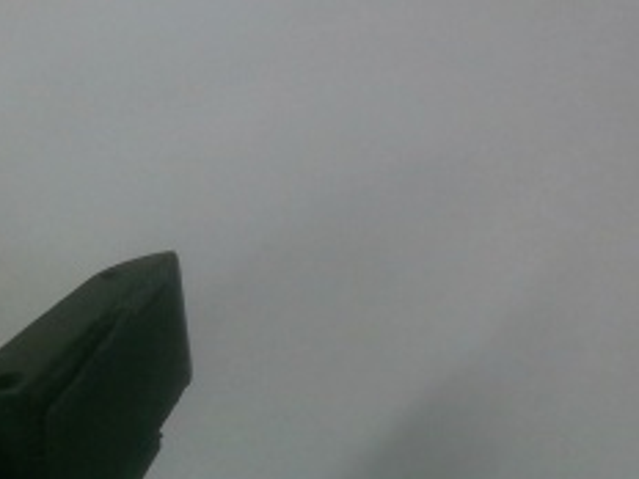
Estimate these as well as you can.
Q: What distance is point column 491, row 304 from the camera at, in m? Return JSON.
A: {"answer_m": 0.169}
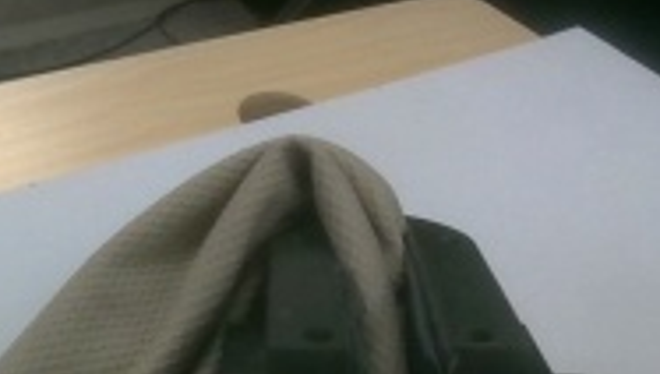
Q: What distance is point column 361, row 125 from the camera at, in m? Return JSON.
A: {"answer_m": 0.395}
